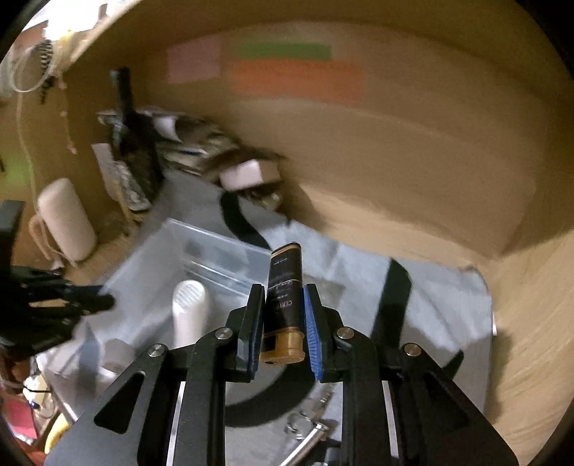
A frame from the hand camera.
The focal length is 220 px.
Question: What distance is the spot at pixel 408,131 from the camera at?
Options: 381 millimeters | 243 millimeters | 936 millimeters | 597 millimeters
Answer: 243 millimeters

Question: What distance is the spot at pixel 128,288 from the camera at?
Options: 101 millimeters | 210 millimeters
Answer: 210 millimeters

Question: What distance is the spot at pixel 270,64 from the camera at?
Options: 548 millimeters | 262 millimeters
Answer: 262 millimeters

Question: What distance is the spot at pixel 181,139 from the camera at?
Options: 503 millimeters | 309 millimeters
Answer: 309 millimeters

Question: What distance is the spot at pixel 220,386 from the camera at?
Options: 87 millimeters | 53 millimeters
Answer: 53 millimeters

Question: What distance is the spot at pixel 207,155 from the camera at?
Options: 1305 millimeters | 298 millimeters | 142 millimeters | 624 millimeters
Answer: 298 millimeters

